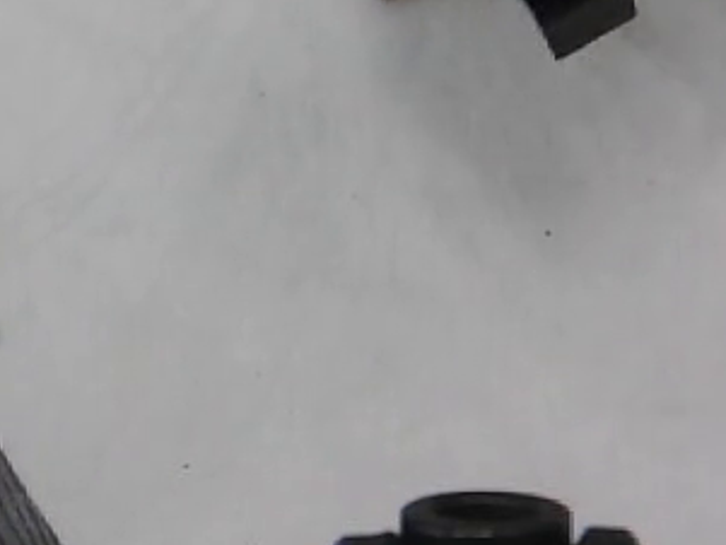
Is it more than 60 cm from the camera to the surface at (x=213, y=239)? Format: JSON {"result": false}
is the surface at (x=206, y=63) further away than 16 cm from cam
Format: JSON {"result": true}
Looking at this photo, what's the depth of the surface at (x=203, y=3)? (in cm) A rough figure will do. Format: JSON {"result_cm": 35}
